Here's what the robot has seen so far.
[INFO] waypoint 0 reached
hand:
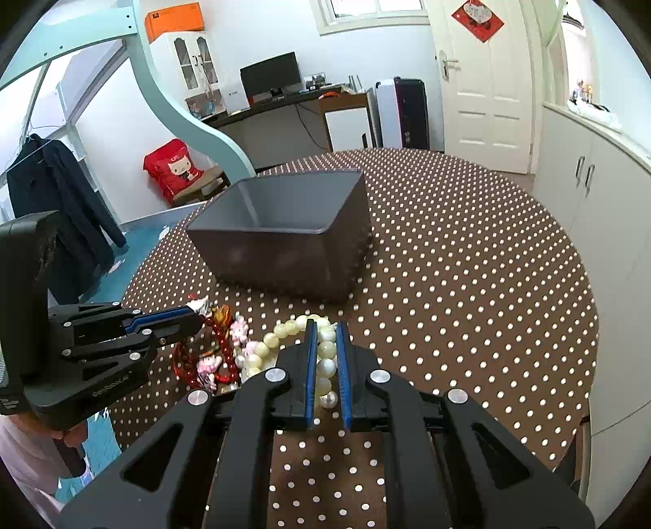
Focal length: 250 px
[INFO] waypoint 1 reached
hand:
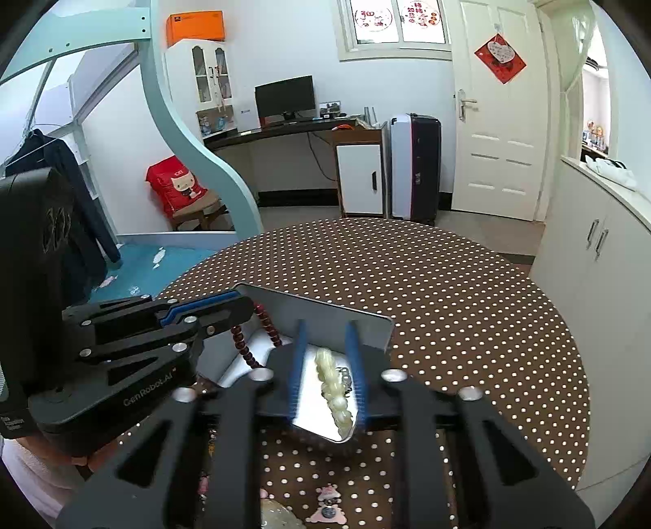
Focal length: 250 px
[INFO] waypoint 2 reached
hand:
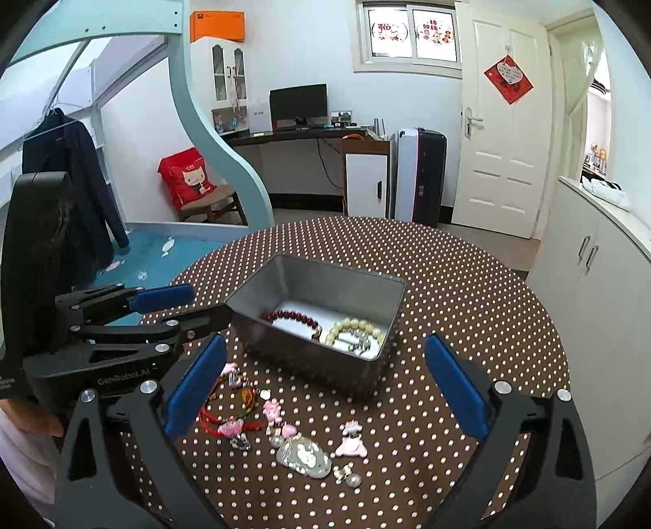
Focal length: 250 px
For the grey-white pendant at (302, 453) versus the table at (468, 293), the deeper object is the table.
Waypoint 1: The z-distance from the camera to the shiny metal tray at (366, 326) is 18 centimetres.
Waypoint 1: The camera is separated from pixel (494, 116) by 131 centimetres.
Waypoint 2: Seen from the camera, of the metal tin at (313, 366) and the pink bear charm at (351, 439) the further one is the metal tin.
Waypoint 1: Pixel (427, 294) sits 27 centimetres from the camera.
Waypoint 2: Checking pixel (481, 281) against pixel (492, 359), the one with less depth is pixel (492, 359).
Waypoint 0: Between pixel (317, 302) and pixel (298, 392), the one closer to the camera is pixel (298, 392).
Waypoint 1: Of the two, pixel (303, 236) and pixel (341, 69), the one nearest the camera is pixel (303, 236).
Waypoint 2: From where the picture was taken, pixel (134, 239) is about 116 centimetres away.
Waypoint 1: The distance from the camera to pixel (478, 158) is 157 centimetres.
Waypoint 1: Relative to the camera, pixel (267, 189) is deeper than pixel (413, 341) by 222 centimetres.
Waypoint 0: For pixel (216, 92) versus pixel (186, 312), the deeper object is pixel (216, 92).
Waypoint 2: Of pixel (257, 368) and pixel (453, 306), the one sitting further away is pixel (453, 306).
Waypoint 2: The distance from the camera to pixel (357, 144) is 141 centimetres.
